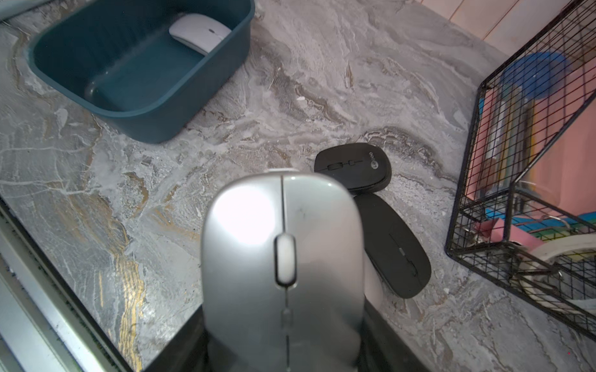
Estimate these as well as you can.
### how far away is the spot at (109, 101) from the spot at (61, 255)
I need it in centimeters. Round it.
Approximately 18 centimeters.

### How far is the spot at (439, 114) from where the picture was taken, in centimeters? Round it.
I'd say 35 centimeters.

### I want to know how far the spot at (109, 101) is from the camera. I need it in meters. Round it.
Estimated at 0.27 meters.

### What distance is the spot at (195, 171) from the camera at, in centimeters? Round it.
That's 25 centimeters.

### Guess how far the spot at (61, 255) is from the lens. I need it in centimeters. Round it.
It's about 20 centimeters away.

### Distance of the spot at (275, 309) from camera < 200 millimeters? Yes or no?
Yes

